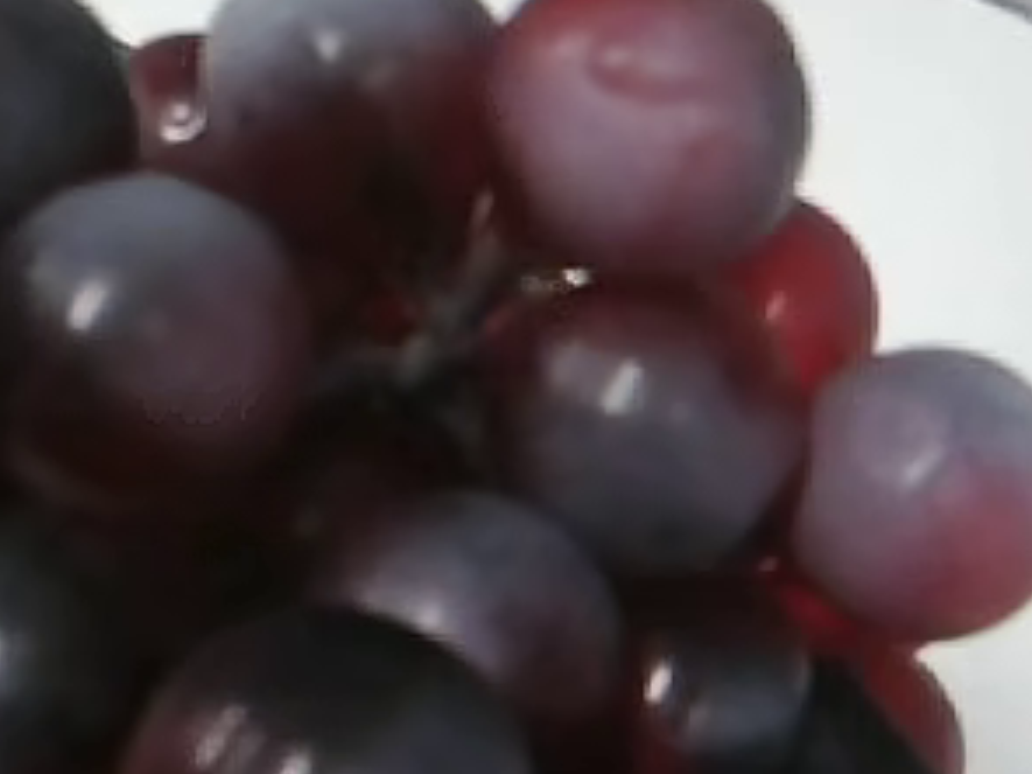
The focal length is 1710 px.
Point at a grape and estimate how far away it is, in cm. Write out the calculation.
Pixel: (652, 103)
Edges: (491, 110), (806, 110)
Size in pixels = 806 - 491 = 315 px
Real size ≈ 1.9 cm
Depth = focal length * real size / size in pixels = 1710 * 1.9 / 315 = 10.3 cm
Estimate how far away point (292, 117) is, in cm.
10.4
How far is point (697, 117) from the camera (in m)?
0.099
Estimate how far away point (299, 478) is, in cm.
10.4
